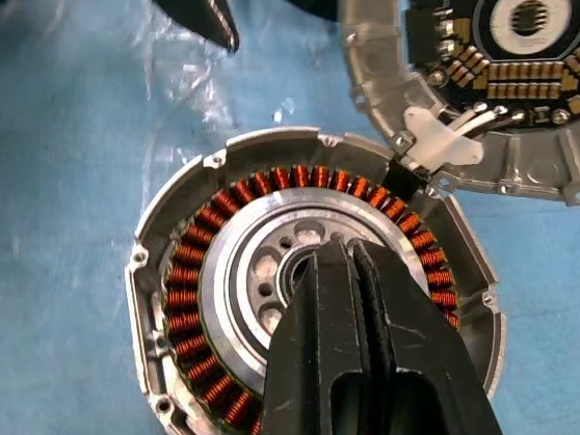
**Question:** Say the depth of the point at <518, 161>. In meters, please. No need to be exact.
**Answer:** Seen from the camera, the point at <518, 161> lies at a depth of 0.11 meters.

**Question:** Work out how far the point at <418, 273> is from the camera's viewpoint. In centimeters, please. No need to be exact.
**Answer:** From the viewpoint of this photo, the point at <418, 273> is 11 centimeters away.

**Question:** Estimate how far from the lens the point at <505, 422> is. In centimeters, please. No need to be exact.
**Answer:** Measured from the camera, the point at <505, 422> is 13 centimeters away.

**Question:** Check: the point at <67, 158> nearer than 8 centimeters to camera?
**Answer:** No

